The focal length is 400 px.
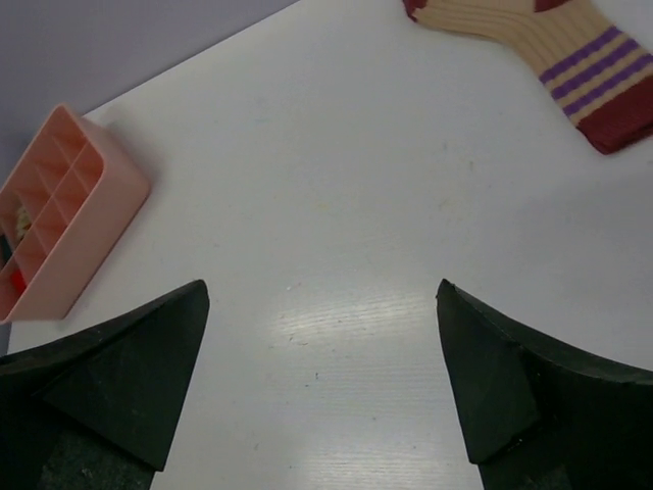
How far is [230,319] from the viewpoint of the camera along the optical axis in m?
0.493

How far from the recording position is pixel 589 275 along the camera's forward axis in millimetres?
331

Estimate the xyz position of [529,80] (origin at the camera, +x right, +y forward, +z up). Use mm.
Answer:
(190, 388, 159)

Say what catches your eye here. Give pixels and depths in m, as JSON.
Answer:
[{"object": "tray", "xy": [77, 219], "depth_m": 0.567}]

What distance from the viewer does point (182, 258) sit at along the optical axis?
1.820 feet

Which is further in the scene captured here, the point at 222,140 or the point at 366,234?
the point at 222,140

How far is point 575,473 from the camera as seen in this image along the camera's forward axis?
6.7 centimetres

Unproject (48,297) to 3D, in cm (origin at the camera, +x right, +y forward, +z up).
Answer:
(-44.3, 61.3, -8.5)

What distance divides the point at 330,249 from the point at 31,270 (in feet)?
1.693

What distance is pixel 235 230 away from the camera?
0.521 m

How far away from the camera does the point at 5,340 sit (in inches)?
28.43

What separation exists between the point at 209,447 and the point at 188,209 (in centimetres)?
31.2

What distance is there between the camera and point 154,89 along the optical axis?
674 millimetres

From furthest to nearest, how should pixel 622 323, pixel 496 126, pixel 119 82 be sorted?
1. pixel 119 82
2. pixel 496 126
3. pixel 622 323

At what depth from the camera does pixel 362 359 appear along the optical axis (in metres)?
0.404

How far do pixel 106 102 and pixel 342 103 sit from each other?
521mm

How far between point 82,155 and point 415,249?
0.551m

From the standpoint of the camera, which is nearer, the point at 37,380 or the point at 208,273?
the point at 37,380
